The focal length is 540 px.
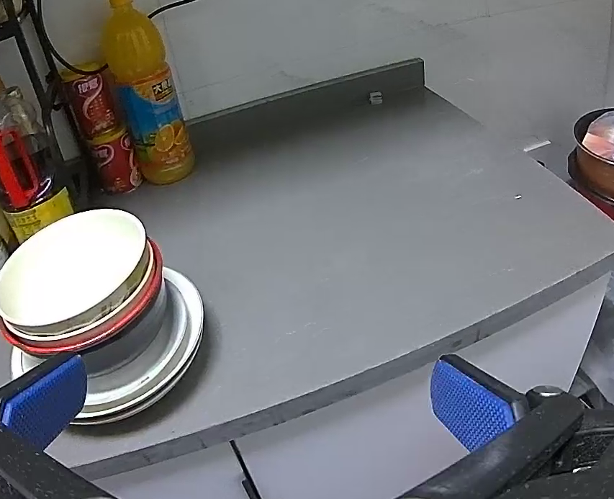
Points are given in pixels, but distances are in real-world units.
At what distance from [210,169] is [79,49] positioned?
25.9 cm

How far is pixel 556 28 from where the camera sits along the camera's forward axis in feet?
3.07

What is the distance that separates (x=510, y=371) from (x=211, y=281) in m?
0.36

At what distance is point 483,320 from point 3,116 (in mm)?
544

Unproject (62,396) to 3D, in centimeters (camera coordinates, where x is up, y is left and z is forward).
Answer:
(-3.4, 5.4, 10.7)

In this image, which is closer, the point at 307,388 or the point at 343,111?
the point at 307,388

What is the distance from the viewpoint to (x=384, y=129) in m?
0.76

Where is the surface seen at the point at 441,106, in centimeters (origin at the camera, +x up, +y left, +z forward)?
(22.2, -21.5, 80.0)

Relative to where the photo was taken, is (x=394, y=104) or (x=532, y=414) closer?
(x=532, y=414)

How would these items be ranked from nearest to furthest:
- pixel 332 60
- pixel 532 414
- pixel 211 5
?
pixel 532 414, pixel 211 5, pixel 332 60

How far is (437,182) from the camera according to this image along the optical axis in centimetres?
65.1

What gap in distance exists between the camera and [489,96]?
969mm

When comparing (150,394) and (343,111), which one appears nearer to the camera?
(150,394)

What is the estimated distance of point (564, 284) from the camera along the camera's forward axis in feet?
1.66

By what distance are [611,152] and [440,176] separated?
46.2 centimetres

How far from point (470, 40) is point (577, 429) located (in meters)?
0.93

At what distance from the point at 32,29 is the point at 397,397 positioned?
2.108 ft

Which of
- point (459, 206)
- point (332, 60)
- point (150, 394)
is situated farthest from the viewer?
point (332, 60)

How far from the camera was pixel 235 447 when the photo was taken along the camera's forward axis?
475 millimetres

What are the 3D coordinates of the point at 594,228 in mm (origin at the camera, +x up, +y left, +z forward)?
(20, -331, 545)

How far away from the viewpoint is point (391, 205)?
24.68 inches

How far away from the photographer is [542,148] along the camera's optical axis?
110.3 centimetres

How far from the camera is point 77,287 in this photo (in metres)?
0.40
